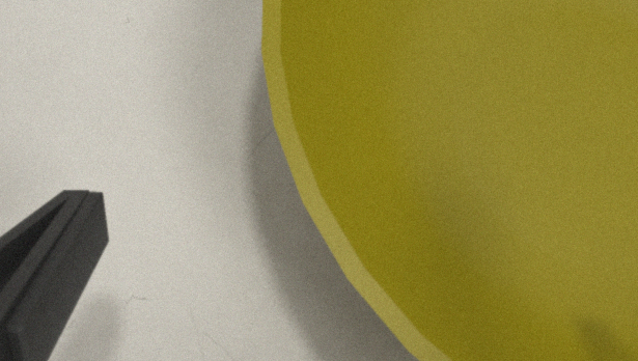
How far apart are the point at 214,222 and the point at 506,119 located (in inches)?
2.61

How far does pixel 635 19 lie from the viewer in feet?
0.58

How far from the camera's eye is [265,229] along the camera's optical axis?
15.1 cm

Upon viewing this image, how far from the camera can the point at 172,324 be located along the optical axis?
0.469 feet

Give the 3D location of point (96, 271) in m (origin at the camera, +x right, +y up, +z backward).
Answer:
(-0.042, -0.017, -0.144)

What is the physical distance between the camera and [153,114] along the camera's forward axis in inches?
6.17

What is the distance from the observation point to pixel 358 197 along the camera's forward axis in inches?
5.21

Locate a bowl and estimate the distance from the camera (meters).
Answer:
[527, 136], 0.162 meters

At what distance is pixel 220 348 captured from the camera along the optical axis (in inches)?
5.61

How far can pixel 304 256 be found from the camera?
151 millimetres

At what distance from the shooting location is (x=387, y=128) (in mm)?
152

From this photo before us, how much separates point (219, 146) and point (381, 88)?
36mm

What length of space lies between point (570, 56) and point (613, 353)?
0.07m

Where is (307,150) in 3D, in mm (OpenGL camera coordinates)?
(-2, 5, -116)

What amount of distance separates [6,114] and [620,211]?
12.8 cm
